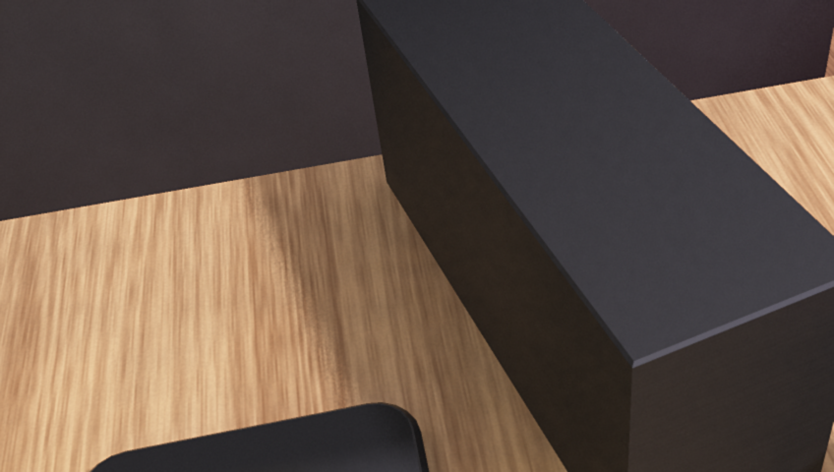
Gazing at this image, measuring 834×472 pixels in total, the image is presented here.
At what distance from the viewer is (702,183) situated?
20.4 centimetres

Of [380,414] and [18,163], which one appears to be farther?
[18,163]

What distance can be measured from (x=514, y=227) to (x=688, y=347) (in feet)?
0.147

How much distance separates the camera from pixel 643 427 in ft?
0.615

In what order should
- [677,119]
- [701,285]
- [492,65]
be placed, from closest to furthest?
[701,285]
[677,119]
[492,65]

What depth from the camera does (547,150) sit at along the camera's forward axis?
21.6 cm

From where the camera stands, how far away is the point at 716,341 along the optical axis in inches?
7.07

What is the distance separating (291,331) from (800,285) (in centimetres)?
13.1

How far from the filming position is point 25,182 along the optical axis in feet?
1.677

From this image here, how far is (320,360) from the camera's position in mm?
264

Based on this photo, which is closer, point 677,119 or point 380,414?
point 677,119

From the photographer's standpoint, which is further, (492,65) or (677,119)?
(492,65)

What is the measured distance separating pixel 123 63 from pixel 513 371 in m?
0.294

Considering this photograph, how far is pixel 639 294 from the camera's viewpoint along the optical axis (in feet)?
0.608

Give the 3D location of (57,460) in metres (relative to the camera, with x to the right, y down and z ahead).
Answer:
(-0.082, 0.051, 0.250)

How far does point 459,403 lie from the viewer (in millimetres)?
250

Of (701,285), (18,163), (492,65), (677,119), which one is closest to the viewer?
(701,285)

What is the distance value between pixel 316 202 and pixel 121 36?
203mm

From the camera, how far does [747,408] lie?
19.7cm

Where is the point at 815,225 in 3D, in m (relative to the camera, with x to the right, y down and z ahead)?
(0.070, -0.002, 0.193)

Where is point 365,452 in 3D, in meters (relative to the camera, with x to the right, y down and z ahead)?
(-0.011, 0.046, 0.232)
